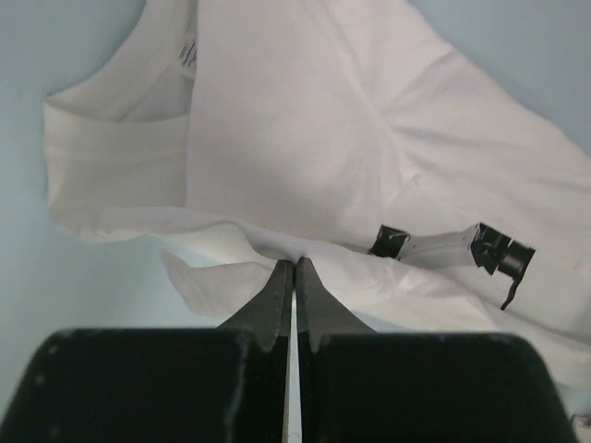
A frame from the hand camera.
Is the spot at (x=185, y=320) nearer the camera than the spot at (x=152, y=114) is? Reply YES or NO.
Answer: NO.
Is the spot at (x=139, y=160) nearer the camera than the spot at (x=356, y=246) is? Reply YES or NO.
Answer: YES.
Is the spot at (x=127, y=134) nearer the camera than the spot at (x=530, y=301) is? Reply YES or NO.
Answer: YES.
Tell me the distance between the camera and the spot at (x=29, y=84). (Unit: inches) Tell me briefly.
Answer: Approximately 9.0 inches.
